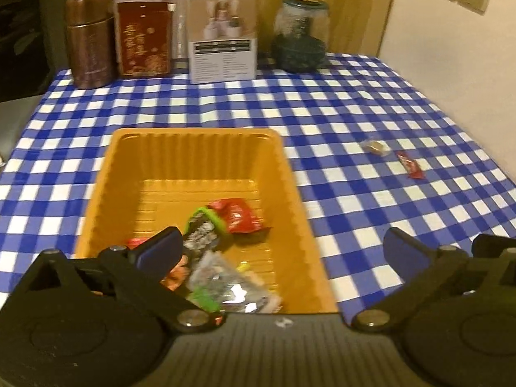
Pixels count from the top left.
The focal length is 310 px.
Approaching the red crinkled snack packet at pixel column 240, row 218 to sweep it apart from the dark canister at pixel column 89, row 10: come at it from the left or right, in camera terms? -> Left
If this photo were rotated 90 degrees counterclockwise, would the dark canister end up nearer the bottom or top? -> Bottom
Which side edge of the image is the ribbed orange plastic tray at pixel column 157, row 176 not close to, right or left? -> Right
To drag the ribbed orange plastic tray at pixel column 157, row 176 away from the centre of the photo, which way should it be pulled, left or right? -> Left
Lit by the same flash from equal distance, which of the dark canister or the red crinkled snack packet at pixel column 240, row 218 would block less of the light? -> The red crinkled snack packet
